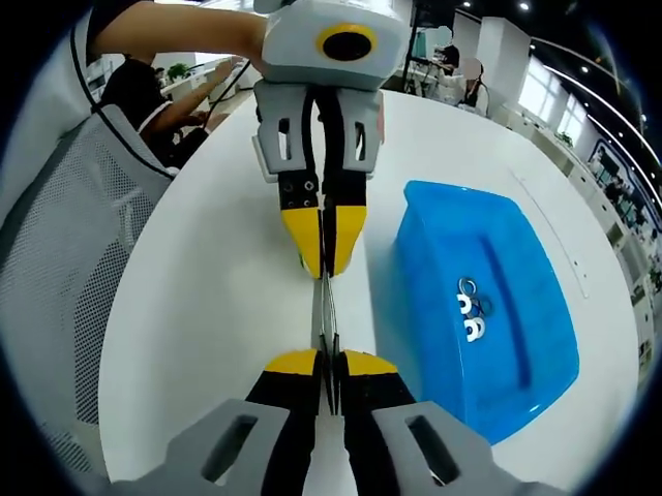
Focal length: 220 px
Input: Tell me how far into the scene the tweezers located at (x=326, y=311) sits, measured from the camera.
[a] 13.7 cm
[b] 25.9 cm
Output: a
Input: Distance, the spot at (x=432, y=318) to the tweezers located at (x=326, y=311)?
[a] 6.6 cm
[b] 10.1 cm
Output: a
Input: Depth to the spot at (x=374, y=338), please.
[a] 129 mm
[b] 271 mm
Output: a
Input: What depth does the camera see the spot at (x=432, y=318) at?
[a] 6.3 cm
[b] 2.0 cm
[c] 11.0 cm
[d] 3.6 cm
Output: c
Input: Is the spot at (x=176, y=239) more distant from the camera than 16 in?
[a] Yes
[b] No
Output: b
